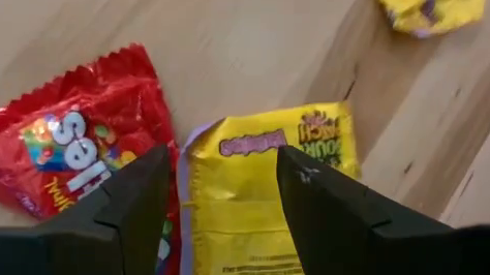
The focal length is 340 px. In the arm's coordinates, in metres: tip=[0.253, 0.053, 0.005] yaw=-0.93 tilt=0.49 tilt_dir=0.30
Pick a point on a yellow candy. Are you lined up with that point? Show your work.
Yellow candy: pixel (267, 185)
Going straight down, the gripper lands at: (226, 162)
Error right in the image ≈ 0.013 m
Error up in the image ≈ -0.007 m
Image right, in the arm's axes = (cos(yaw), sin(yaw)) = (cos(-0.93), sin(-0.93)) = (0.598, -0.802)
Image up, in the arm's axes = (-sin(yaw), cos(yaw)) = (0.802, 0.598)
Move = error right × image right + error up × image up = 0.013 × (0.598, -0.802) + (-0.007) × (0.802, 0.598) = (0.002, -0.015) m
New position = tip + move = (0.253, 0.053) + (0.002, -0.015) = (0.255, 0.038) m
Distance to move = √(0.002² + (-0.015)²) = 0.015 m
Lined up (within 0.02 m)? 0.015 < 0.02, so yes
